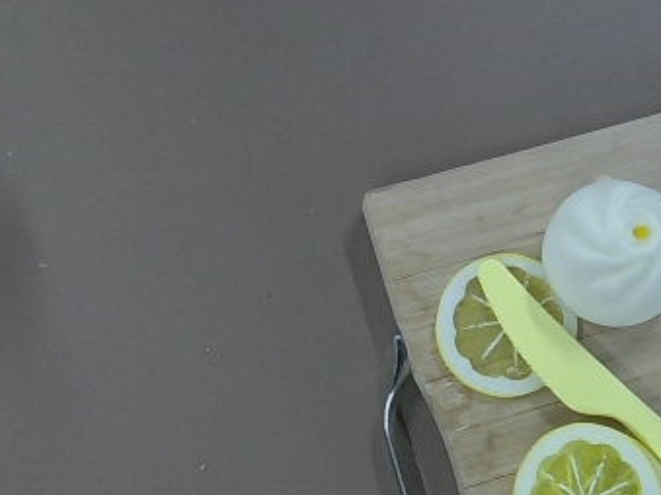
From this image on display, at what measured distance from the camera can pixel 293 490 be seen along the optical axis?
1.206ft

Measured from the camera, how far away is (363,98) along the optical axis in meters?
0.416

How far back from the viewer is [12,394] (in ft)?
1.259

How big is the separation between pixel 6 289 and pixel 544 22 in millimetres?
267

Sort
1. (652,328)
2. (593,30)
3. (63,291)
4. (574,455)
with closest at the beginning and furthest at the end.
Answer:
(574,455) < (652,328) < (63,291) < (593,30)

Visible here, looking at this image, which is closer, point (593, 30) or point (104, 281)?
point (104, 281)

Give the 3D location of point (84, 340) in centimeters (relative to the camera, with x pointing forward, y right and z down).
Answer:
(38.9, -10.3, 3.9)

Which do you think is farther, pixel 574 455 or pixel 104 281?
pixel 104 281

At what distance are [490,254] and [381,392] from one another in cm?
7.4

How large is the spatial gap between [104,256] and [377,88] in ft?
0.463

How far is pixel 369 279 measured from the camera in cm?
39.1

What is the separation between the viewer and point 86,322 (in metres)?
0.391

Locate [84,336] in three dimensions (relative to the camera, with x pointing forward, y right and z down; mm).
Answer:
(390, -103, 38)

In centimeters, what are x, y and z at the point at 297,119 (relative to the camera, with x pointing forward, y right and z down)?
(41.4, -1.4, -5.7)

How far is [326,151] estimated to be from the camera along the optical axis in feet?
1.342

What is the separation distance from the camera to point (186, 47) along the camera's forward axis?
42.6 cm

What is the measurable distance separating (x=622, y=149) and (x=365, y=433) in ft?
0.543

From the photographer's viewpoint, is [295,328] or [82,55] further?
[82,55]

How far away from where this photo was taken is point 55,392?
1.257 ft

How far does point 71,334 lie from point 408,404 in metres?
0.145

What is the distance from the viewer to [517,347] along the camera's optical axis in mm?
360

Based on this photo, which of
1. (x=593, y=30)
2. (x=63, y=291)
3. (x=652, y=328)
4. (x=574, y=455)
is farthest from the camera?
(x=593, y=30)
